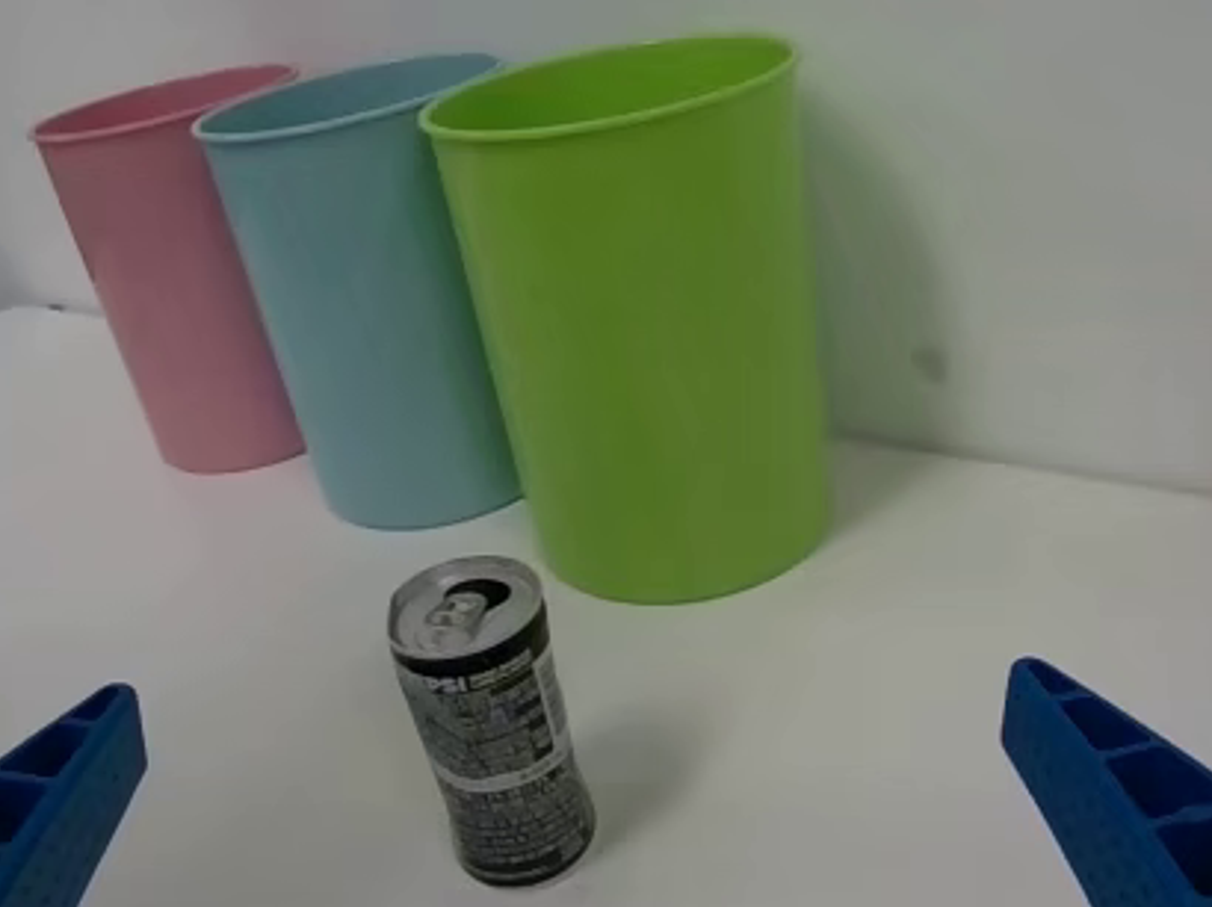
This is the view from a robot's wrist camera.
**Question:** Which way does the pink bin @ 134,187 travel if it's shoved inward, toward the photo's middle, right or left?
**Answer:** right

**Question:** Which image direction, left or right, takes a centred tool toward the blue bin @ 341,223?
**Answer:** left

